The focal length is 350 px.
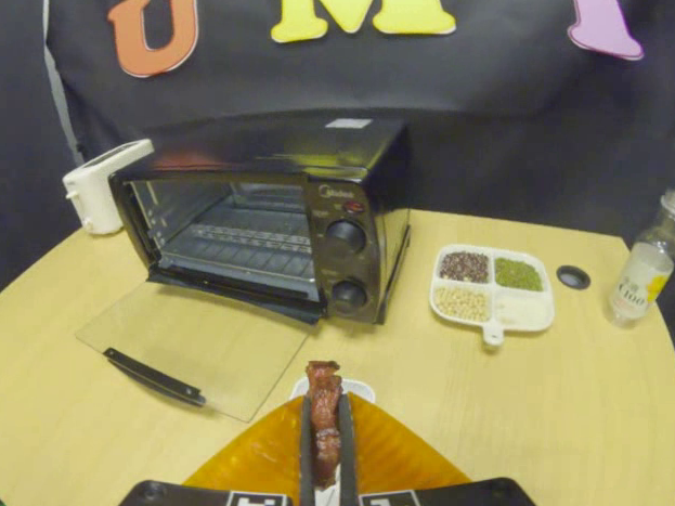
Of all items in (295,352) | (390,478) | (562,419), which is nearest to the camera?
(390,478)

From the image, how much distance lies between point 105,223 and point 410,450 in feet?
2.418

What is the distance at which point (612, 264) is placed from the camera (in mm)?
418

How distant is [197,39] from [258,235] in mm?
555

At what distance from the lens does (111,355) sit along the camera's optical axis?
0.987 ft

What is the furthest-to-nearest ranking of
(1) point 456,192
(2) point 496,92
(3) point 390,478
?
(1) point 456,192, (2) point 496,92, (3) point 390,478

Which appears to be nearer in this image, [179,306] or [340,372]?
[340,372]

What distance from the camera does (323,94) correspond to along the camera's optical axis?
61.1 cm

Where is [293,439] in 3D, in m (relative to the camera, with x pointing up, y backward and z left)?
(-0.070, -0.098, 0.014)

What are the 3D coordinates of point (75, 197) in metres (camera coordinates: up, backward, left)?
(0.137, -0.565, 0.544)

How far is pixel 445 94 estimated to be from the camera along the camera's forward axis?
55.0 centimetres

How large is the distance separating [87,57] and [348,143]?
0.932m

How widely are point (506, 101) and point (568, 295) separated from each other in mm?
404

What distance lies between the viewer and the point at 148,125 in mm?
742

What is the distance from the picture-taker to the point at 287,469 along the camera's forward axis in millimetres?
78

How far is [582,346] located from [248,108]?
753mm

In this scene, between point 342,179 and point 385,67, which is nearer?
point 342,179

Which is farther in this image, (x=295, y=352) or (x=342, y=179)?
(x=295, y=352)

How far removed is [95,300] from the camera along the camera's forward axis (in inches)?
17.75

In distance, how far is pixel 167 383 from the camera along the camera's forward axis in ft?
0.902

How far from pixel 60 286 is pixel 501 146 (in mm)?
877

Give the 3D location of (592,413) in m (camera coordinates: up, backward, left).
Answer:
(-0.183, -0.241, -0.260)

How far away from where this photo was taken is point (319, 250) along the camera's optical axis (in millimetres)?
322
